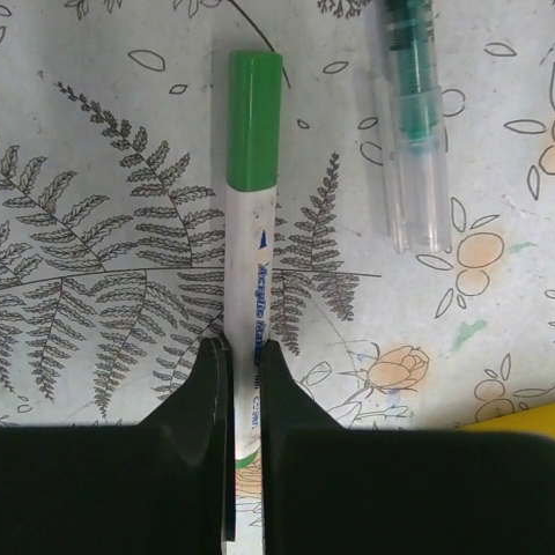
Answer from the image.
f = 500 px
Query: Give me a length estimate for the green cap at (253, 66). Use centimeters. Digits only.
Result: 3.0
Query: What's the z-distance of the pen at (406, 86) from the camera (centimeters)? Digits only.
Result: 10.9
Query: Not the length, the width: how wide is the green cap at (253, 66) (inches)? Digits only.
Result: 0.5
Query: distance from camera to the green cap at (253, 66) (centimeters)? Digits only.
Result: 10.7
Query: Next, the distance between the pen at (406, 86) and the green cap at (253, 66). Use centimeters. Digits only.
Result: 3.4
